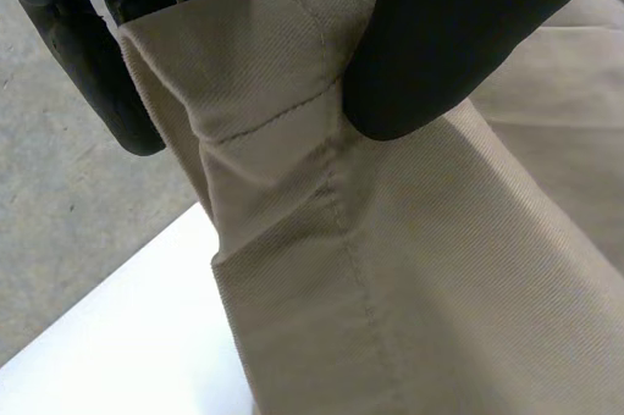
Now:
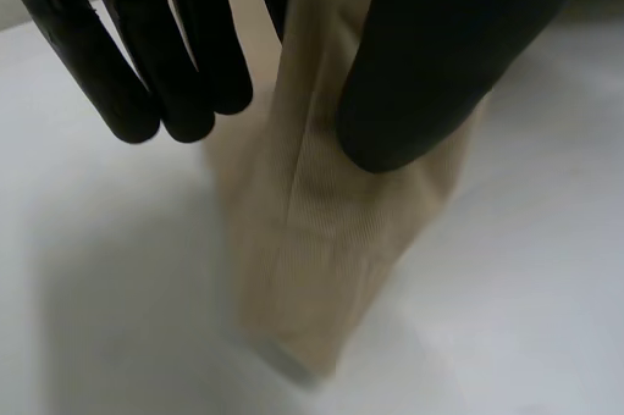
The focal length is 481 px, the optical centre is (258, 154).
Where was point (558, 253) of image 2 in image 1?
out of view
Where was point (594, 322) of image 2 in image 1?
out of view
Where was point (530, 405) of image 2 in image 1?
out of view
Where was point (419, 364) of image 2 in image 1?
out of view
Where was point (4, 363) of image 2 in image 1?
out of view
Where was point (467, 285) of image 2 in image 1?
out of view
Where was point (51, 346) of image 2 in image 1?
out of view
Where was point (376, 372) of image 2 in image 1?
out of view
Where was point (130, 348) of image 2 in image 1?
out of view
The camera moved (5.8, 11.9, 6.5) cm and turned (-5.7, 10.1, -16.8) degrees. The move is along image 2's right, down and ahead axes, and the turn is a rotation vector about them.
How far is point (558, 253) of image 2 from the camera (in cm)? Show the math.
Same point in image 1: out of view, so can't triangulate
Estimated depth ≈ 21.6 cm
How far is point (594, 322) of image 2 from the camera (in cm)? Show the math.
Same point in image 1: out of view, so can't triangulate
Estimated depth ≈ 19.1 cm
